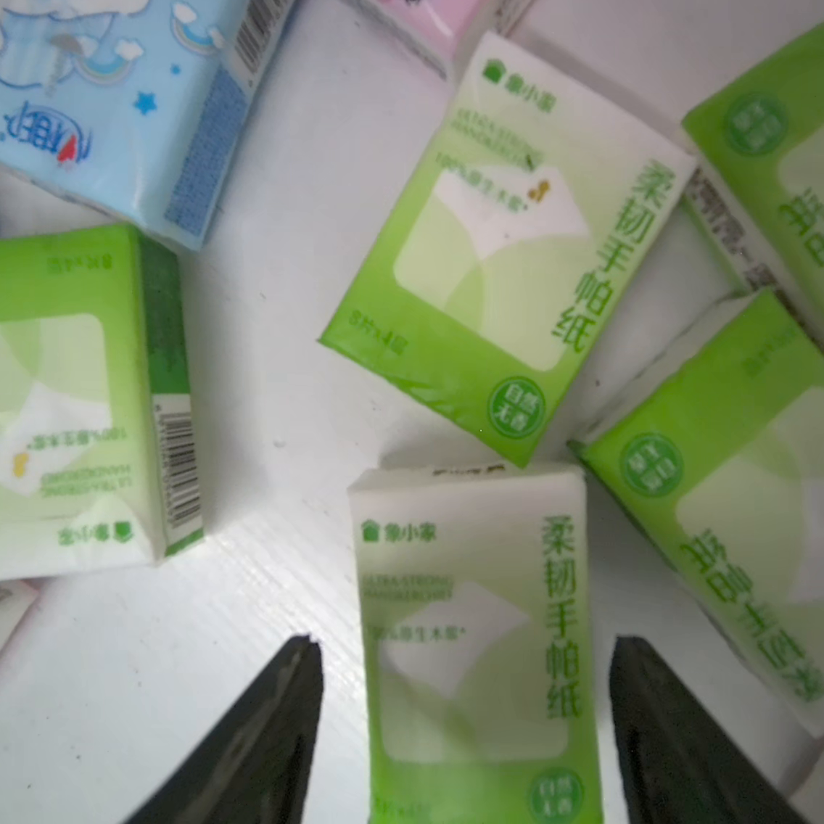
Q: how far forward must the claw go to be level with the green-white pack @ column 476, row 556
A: roughly 0.7 cm
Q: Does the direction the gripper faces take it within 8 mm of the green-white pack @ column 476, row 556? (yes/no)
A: no
